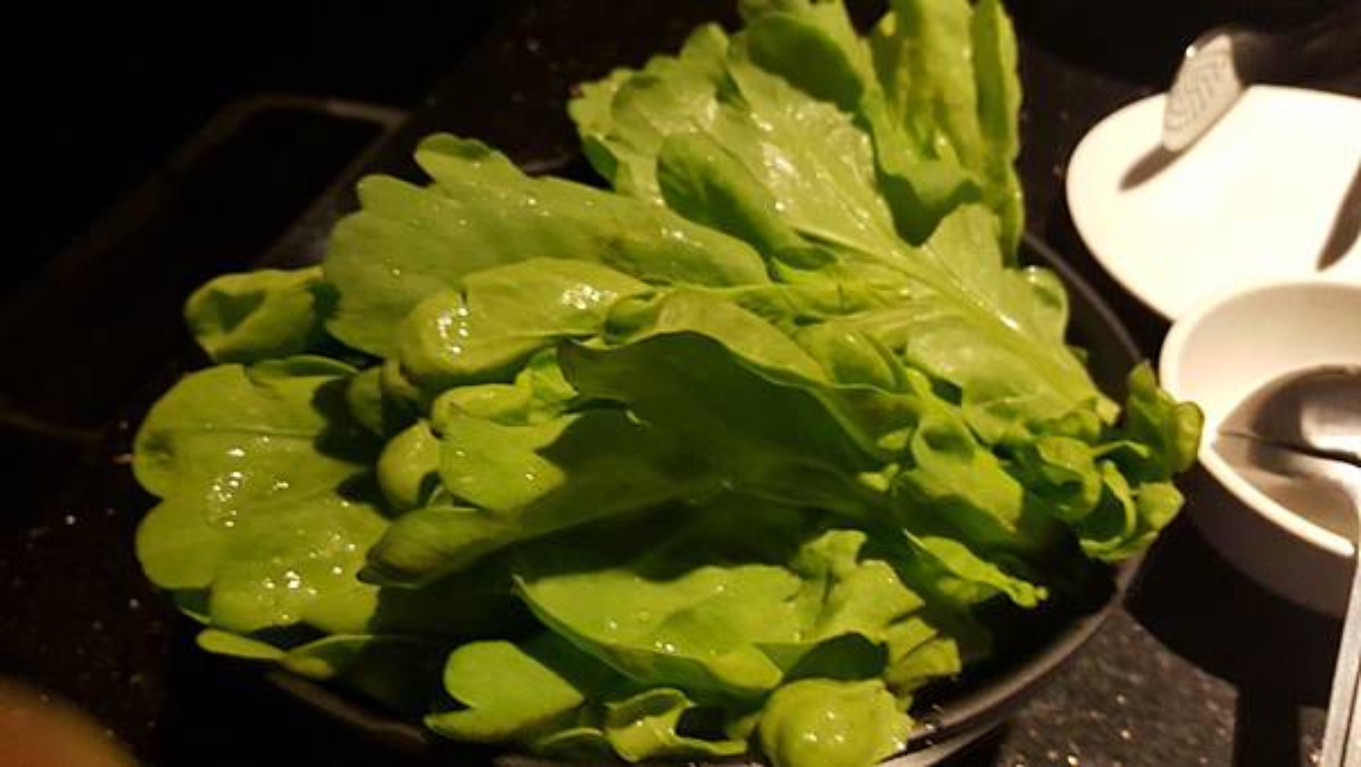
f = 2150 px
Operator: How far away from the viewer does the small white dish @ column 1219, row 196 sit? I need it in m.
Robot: 0.784m from the camera.
